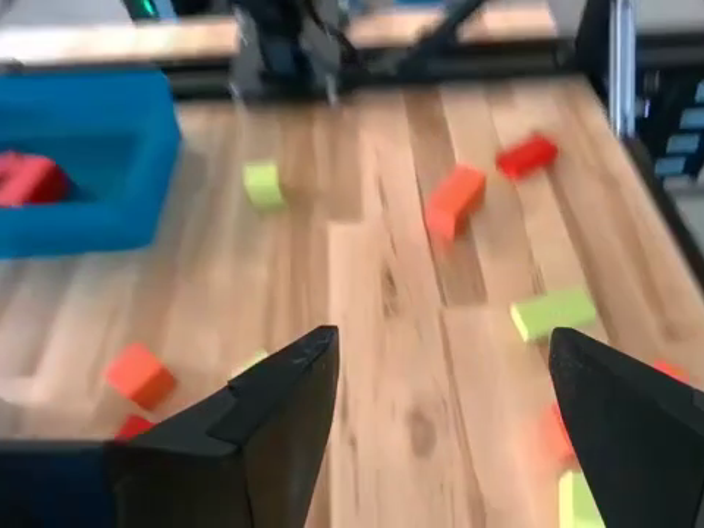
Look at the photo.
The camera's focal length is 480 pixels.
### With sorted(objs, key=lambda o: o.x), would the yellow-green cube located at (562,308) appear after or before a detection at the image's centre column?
after

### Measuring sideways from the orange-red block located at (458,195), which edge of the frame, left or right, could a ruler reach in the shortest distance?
right

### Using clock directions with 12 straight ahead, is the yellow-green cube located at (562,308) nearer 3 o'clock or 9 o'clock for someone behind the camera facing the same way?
3 o'clock

